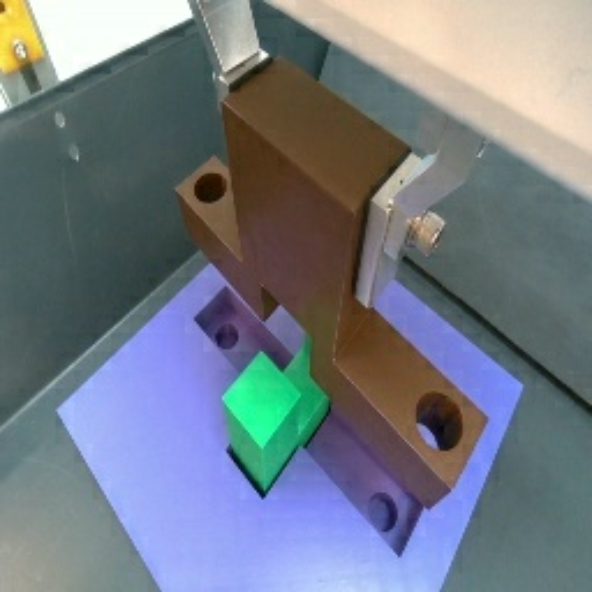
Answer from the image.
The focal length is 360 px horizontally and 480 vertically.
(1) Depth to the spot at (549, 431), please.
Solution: around 0.299 m
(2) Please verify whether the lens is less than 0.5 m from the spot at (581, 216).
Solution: yep
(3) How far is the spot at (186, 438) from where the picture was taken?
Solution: around 0.232 m
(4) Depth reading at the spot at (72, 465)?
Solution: around 0.272 m
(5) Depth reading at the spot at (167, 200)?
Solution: around 0.338 m
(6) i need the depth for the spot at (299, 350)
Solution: around 0.254 m
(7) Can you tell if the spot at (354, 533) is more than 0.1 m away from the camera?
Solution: yep
